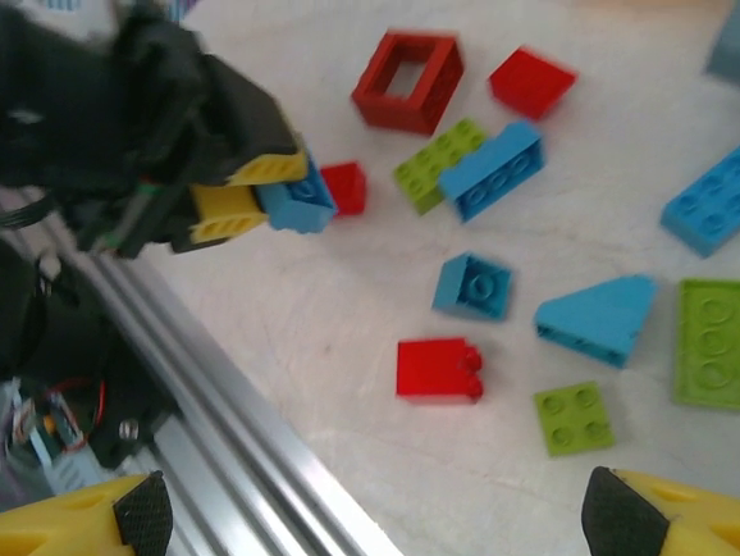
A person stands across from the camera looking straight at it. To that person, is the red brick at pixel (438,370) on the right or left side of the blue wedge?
right
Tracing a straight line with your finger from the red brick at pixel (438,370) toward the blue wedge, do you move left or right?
right
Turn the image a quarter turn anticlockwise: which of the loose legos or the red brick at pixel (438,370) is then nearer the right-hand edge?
the red brick
